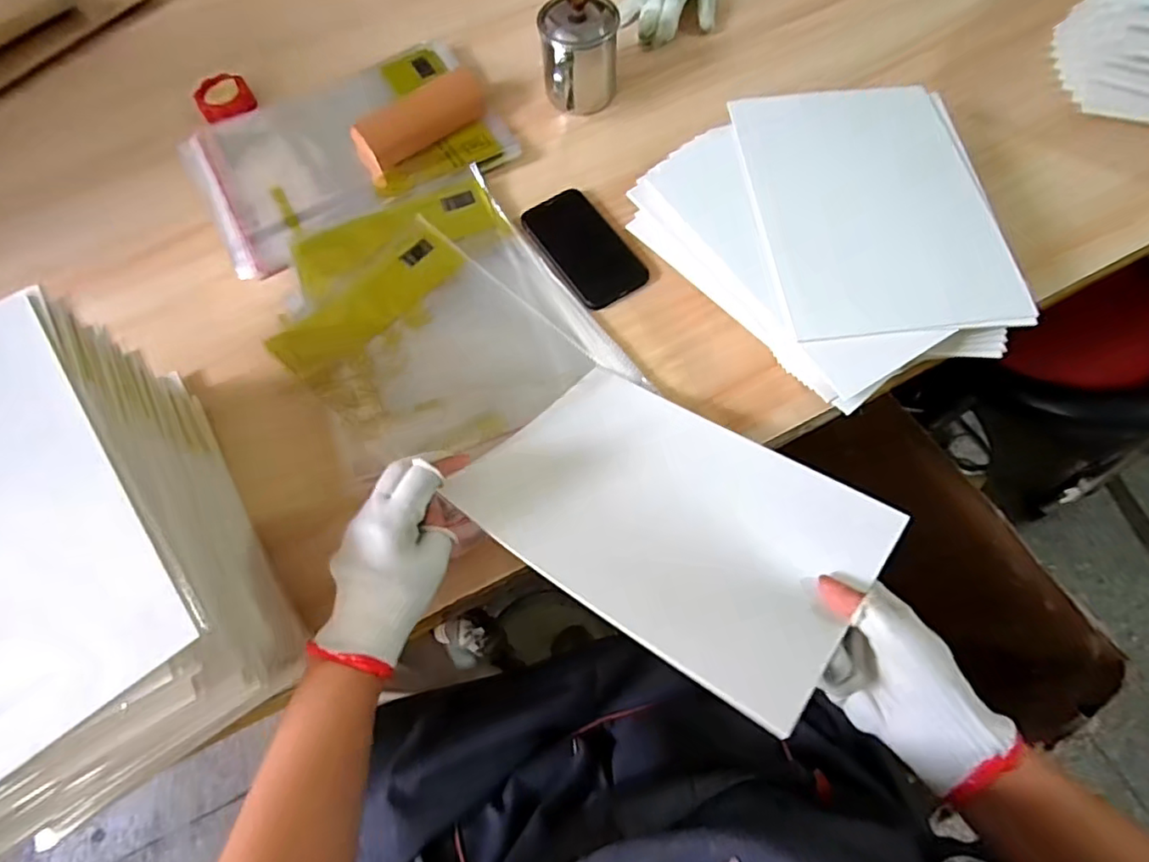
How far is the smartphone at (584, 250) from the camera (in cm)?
63.6
